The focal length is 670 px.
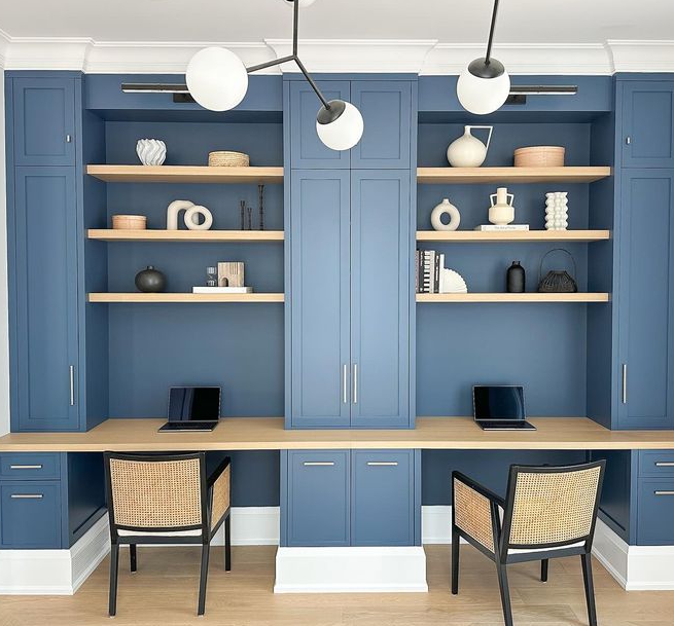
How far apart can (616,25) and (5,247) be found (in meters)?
3.39

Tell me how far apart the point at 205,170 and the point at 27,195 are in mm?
963

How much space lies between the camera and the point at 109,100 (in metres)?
3.71

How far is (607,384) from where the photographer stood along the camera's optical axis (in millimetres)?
3758

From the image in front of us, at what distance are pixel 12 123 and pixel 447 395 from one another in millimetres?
2905

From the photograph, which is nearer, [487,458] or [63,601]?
[63,601]

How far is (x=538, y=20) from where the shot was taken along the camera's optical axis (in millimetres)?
3273

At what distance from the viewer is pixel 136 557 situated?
3872mm

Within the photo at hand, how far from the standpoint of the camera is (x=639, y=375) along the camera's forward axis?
12.1 ft

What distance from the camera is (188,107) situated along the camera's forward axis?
3.71 meters

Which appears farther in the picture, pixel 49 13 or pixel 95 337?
pixel 95 337

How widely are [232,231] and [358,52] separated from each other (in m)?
1.19

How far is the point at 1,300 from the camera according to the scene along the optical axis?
142 inches

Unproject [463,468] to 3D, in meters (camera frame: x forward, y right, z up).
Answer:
(4.16, 0.79, -0.97)

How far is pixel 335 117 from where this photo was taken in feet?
6.14

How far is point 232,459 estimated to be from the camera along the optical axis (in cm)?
416

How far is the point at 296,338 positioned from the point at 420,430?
0.86 m

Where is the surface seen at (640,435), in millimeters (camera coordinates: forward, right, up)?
(3578, 1636, -660)

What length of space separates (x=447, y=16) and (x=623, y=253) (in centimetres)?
158

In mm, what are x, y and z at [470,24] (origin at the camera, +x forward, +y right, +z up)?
(3343, 671, 1450)
